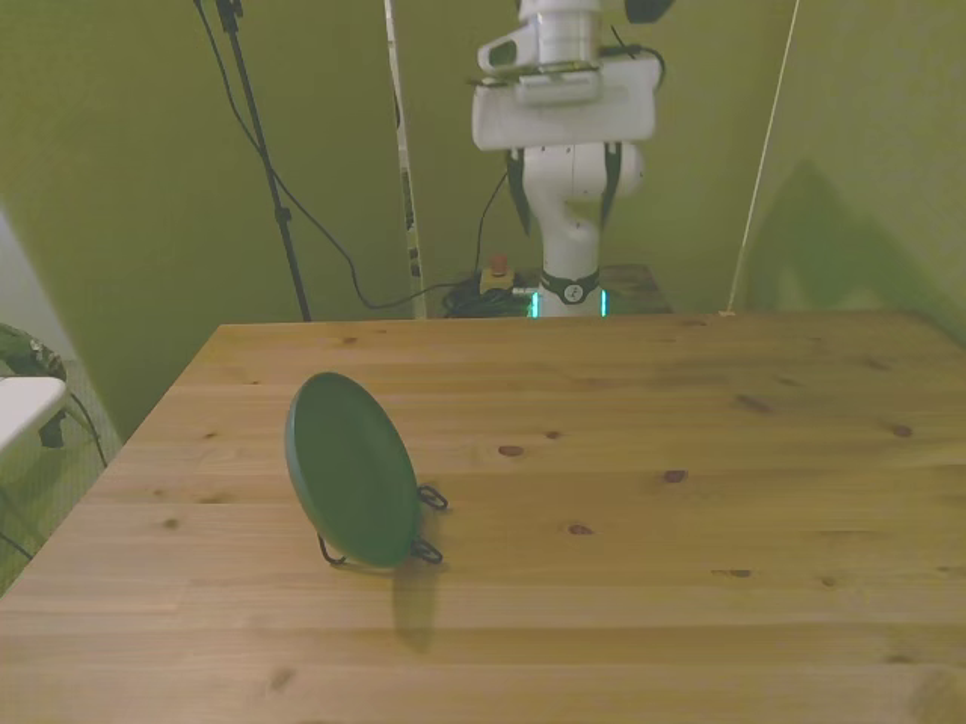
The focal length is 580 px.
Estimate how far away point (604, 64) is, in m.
0.61
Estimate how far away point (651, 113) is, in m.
0.61
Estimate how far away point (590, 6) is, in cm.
57.8
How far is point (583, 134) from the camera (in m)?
0.64
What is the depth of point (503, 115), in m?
0.65
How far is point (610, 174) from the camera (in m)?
0.65
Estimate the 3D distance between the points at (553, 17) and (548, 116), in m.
0.09
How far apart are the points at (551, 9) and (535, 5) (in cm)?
2.1
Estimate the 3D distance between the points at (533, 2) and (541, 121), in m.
0.11
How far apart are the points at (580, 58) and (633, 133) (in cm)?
9.5
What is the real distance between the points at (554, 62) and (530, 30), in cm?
4.2
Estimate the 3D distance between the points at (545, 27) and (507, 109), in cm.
8.8
